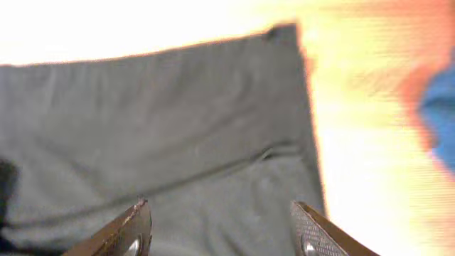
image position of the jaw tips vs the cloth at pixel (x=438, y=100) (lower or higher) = lower
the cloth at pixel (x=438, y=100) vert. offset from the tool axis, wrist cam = up 0.004 meters
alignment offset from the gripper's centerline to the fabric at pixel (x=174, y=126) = left 0.054 meters, then down 0.028 meters
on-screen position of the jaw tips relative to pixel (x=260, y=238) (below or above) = above
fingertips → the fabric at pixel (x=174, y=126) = 0.157 meters
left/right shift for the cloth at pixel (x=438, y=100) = right 0.200 meters
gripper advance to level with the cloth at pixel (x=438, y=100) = 0.137 meters
